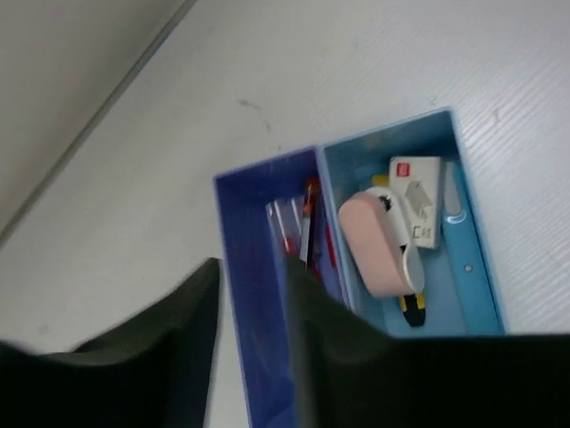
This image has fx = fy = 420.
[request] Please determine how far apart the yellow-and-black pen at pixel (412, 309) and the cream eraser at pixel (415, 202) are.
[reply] I get 7.0 centimeters.
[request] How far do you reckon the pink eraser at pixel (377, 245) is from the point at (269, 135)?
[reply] About 15.2 centimeters, straight-line.
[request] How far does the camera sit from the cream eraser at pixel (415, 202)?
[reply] I'd say 25.6 centimeters.
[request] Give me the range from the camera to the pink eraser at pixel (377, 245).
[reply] Roughly 23.3 centimeters.
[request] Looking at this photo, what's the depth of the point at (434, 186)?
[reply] Around 25.3 centimeters.
